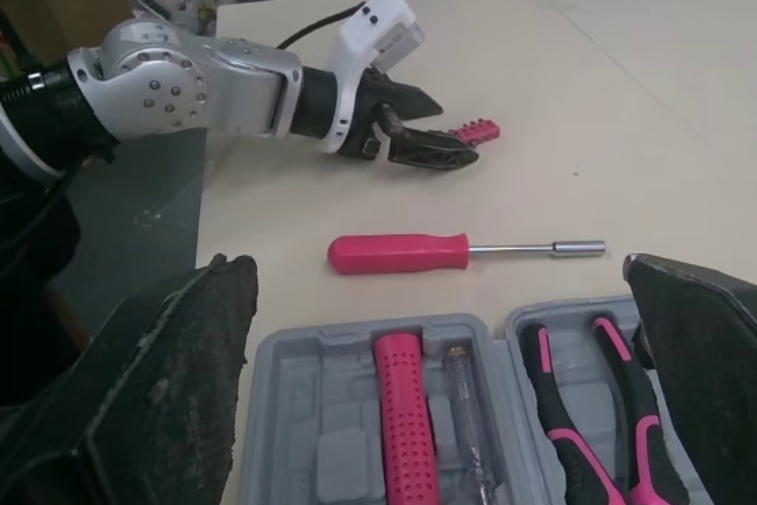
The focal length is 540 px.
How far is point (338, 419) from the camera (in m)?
0.251
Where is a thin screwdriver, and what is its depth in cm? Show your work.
Position in the image: (381, 253)
Opposite edges: (328, 255), (604, 246)
Size in pixels = √((604 − 328)² + (255 − 246)²) = 276 px
Actual size ≈ 16.9 cm
Distance from the camera = focal length × actual size ÷ size in pixels = 540 × 16.9 ÷ 276 = 33.1 cm
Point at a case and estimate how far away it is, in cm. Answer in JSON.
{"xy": [312, 475], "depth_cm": 23.4}
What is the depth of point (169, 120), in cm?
31.9
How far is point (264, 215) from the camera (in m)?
0.368
